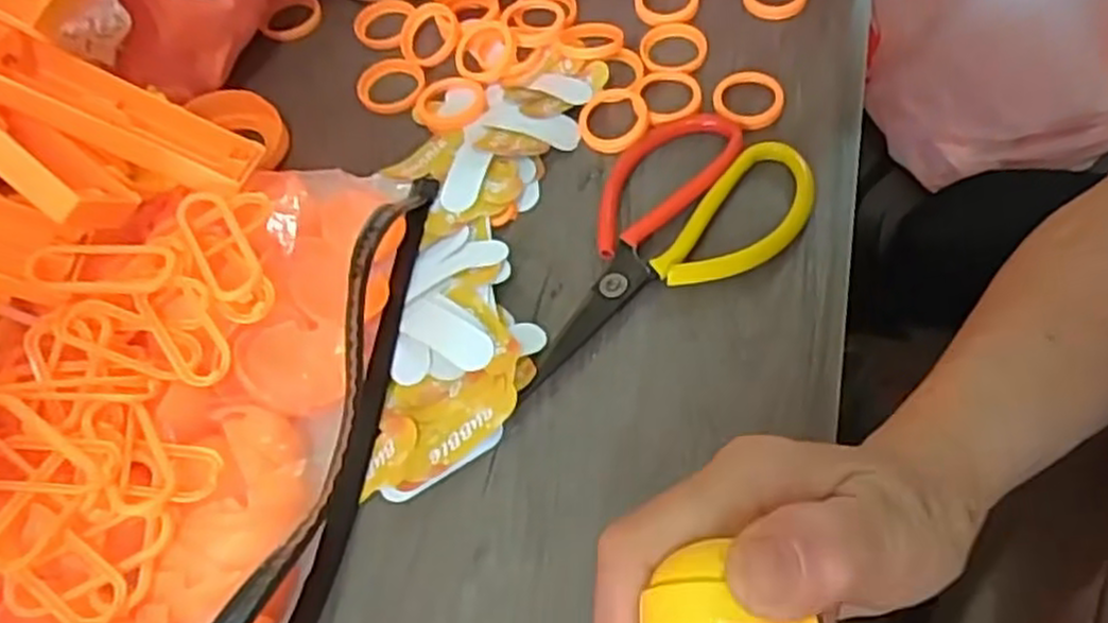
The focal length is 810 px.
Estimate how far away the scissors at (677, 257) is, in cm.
35.9
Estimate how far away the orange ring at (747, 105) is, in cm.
40.5
